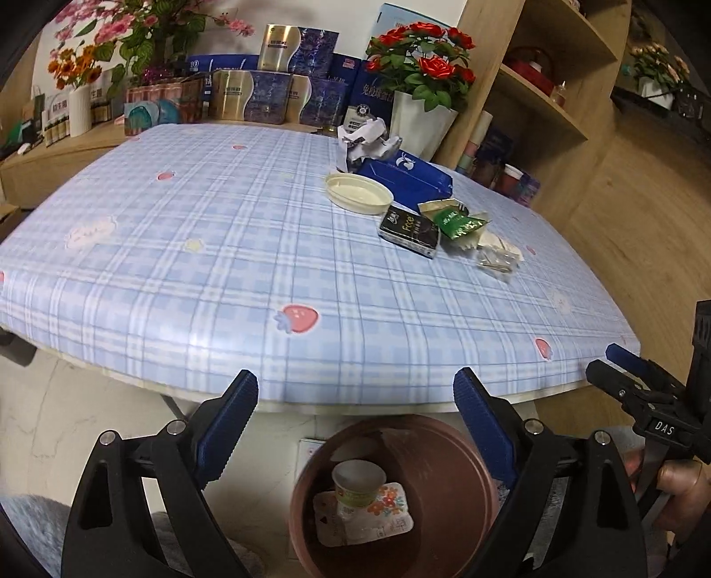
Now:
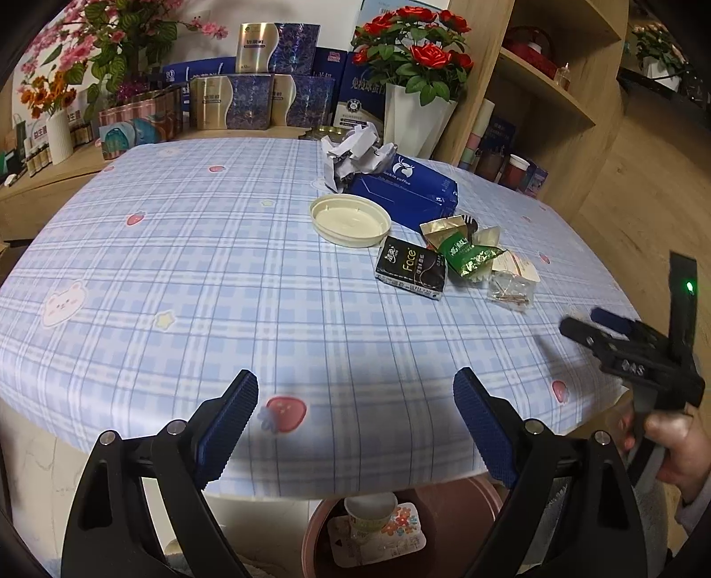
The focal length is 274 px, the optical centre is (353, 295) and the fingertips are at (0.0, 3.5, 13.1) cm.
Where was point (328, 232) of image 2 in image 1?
[340, 197]
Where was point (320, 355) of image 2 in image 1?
[331, 280]
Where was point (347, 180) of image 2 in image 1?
[357, 163]
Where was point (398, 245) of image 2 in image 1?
[399, 212]
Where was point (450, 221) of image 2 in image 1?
[444, 202]
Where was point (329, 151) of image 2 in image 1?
[344, 137]
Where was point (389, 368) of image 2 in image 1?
[390, 298]
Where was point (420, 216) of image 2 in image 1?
[418, 196]
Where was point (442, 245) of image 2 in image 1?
[436, 217]
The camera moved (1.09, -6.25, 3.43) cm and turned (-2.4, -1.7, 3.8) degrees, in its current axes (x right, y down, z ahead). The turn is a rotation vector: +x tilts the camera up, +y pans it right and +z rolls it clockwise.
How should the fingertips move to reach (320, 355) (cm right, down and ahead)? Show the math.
Match in image 1: (331, 280)
Lens distortion: small
Without the rotation = (331, 280) rotated by (2.4, 1.7, -3.8) degrees = (338, 270)
Shift in y = 270 - 355 = -85 px
Pixels from centre = 270 - 295 = -25 px
Depth = (focal length * move down - pixels from centre * move ahead) / shift = (274 * (-6.25) - (-25) * 3.43) / (-85) = (-1712.5 - (-85.75)) / (-85) = -1626.75 / (-85) = 19.1 cm
Right of the camera = (x - centre x) * depth / focal length = (320 - 353) * 19.1 / 274 = -2.3 cm
Down from the camera = (y - centre y) * depth / focal length = (355 - 295) * 19.1 / 274 = 4.2 cm
Offset = (right, down, depth) - fingertips = (-2.3, 4.2, 19.1) - (0.0, 3.5, 13.1) = (-2.3, 0.7, 6.0) cm
If I closed now, would that point be between the fingertips? no
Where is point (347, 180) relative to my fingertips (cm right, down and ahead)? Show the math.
Match in image 1: (357, 163)
Lens distortion: too large to triangulate
Depth by eye ~ 32.8 cm
Right of the camera ~ -0.7 cm
Down from the camera ~ -14.6 cm
Offset = (right, down, depth) - fingertips = (-0.7, -14.6, 32.8) - (0.0, 3.5, 13.1) = (-0.7, -18.1, 19.7) cm
If I closed now, would that point be between the fingertips? no
